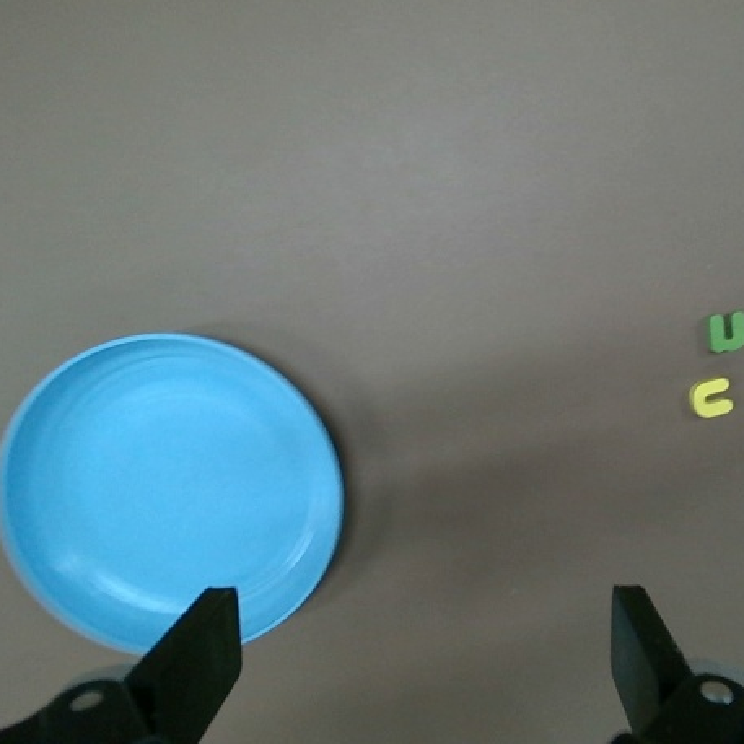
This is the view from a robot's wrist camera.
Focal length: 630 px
Operator: Ignoring left-right and up-down, how far ahead of the fingers along the gripper's axis is the blue plate at (166, 471)? In cm, please. Leave out the unit.
Robot: 22.2
Operator: How far do I shift left or right to line up with the blue plate at (166, 471)? In cm, please. Leave out the unit. Positive means right.
Robot: -17.6
